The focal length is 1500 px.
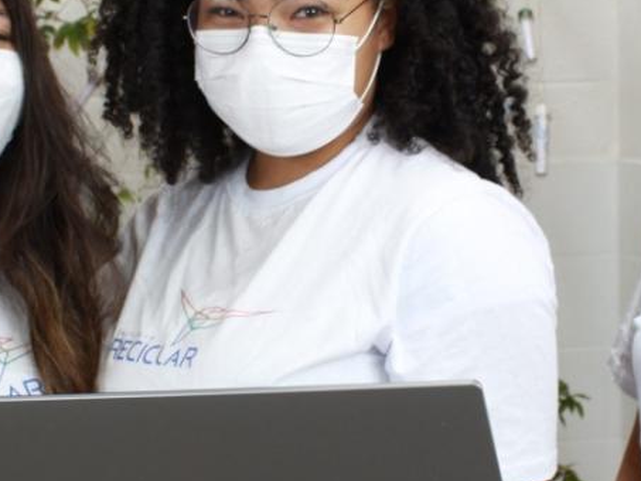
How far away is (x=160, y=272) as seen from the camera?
155 cm

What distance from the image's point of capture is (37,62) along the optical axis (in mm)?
1634

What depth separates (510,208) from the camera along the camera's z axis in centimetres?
138

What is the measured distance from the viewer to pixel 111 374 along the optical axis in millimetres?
1504

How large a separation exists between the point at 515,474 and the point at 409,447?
0.84 feet

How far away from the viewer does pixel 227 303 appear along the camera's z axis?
1.43 metres

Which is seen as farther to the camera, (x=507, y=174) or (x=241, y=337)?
(x=507, y=174)

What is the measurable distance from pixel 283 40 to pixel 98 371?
0.40 meters

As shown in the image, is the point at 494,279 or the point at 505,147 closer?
the point at 494,279

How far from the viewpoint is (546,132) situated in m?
3.25

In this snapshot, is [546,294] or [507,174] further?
[507,174]

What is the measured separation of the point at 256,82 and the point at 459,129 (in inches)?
8.7

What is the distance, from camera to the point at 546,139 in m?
3.26

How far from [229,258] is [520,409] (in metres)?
0.34

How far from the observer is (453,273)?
1.31 m

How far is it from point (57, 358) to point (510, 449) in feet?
1.62

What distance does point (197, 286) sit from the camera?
4.84ft

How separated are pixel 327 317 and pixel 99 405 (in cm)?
30

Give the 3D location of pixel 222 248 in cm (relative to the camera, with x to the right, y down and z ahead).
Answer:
(-10, 1, 150)

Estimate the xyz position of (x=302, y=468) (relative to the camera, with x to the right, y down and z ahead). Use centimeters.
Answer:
(-1, 17, 110)

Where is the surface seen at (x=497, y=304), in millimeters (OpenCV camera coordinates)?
(154, 56, 1304)
